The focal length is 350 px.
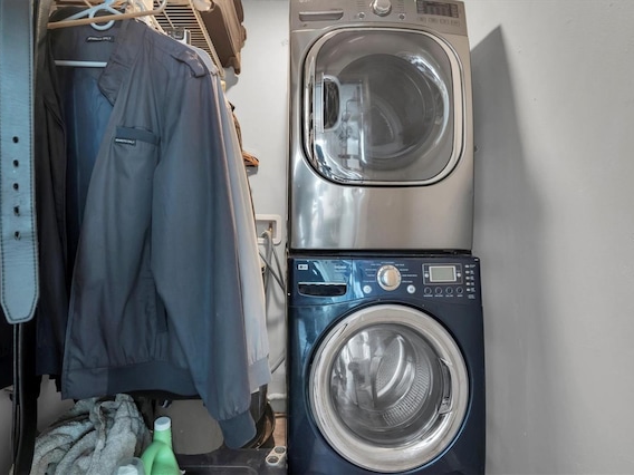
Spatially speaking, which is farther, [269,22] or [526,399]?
[269,22]

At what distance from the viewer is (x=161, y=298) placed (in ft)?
2.64

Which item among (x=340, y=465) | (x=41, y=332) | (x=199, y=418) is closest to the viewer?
(x=41, y=332)

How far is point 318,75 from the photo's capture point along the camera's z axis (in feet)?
3.97

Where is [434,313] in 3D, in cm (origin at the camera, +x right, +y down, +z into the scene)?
(37, 24, 110)

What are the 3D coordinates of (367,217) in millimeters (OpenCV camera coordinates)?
(174, -67, 1197)

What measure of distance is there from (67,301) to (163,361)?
0.26 meters

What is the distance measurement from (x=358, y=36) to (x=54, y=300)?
1.20m

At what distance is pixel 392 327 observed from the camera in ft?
3.77

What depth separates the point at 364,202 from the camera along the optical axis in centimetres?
120

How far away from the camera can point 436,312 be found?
1100 mm

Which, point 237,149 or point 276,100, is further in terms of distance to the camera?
point 276,100

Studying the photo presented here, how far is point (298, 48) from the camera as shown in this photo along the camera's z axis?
1.18m

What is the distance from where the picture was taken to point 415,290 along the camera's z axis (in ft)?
3.62

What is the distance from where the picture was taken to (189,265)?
79 cm

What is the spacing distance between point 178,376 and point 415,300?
711 millimetres

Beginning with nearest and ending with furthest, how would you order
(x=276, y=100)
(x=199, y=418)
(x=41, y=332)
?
(x=41, y=332) → (x=199, y=418) → (x=276, y=100)

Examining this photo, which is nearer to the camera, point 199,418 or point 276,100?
point 199,418

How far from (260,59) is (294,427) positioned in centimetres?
172

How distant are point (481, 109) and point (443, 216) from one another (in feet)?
1.52

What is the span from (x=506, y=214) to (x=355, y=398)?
2.69 feet

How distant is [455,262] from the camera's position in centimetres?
114

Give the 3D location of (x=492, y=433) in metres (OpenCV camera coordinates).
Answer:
(0.60, 0.67, 1.19)
